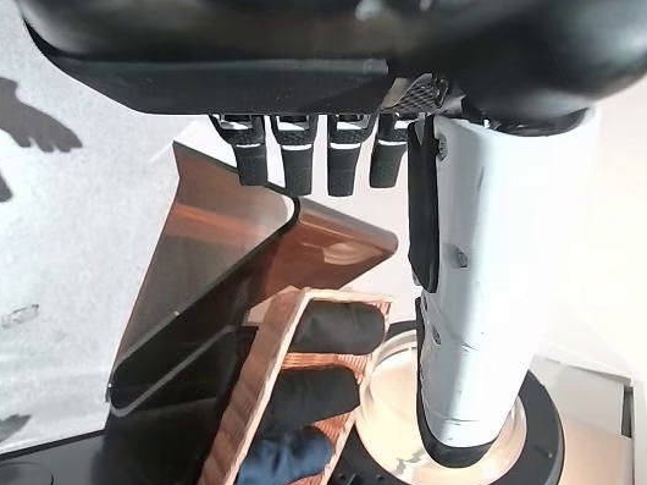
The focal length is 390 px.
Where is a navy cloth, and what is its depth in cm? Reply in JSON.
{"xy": [277, 462], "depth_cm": 46.1}
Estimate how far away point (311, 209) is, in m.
0.451
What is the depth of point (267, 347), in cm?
42.0
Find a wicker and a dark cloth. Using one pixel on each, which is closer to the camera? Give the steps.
Wicker: pixel (269, 358), depth ≈ 41.2 cm
Dark cloth: pixel (307, 396), depth ≈ 47.2 cm
Depths: 41.2 < 47.2
Closer to the camera: wicker
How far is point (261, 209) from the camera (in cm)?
47.0
